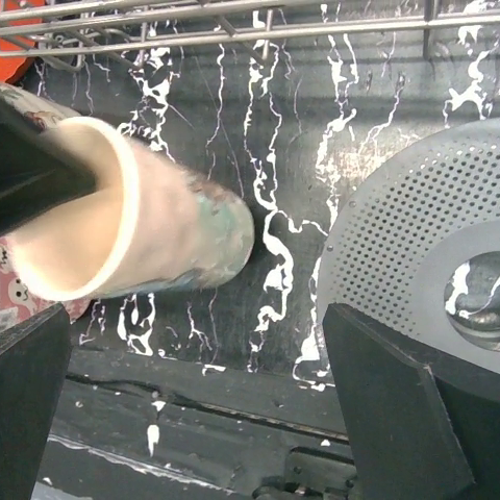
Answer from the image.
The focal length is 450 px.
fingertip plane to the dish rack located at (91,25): 195 mm.
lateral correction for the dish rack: Left.
